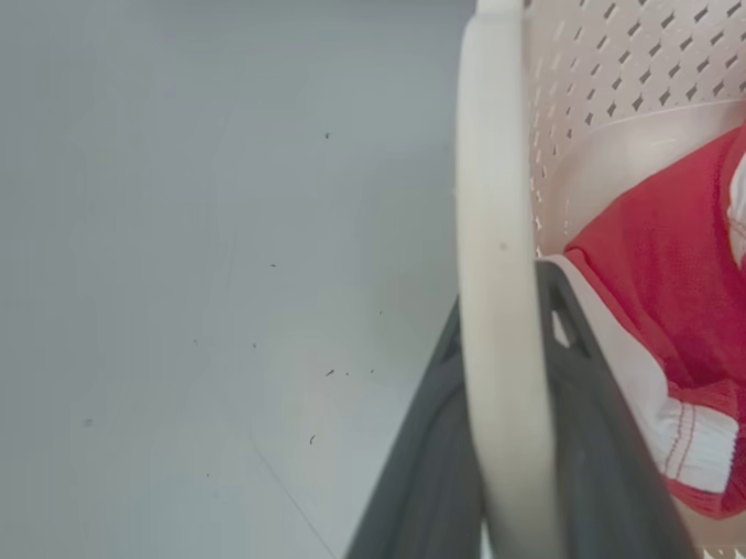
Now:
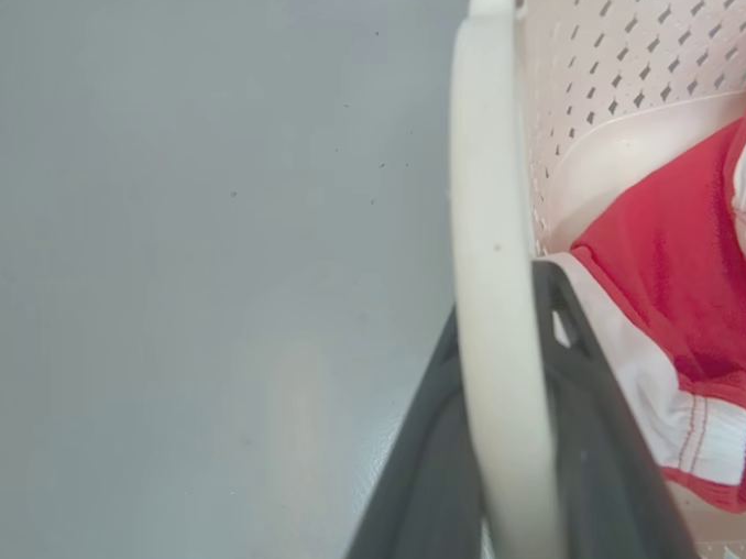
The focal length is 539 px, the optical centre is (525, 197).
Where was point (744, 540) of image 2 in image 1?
[723, 545]
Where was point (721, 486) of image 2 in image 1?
[704, 493]
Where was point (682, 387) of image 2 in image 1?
[671, 394]
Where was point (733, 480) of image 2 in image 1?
[717, 487]
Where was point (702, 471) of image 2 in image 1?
[687, 478]
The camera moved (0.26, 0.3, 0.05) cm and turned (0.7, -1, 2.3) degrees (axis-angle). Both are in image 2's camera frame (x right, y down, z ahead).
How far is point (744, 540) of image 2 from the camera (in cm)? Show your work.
Match in image 1: (723, 545)
Lens distortion: too large to triangulate
Depth by eye ≈ 18.8 cm
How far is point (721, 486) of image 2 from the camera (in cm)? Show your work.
Match in image 1: (704, 493)
Lens distortion: small
With the camera's turn undone = (704, 493) rotated by (-0.7, 1, -2.3) degrees = (728, 496)
Disparity in y = 496 − 486 = 10 px
Pixels from centre = 496 − 197 = 299 px
Depth = (focal length × move down − pixels from centre × move ahead) / disparity = (539 × 0.3 − 299 × 0.05) / 10 = (161.7 − 14.95) / 10 = 146.75 / 10 = 14.7 cm
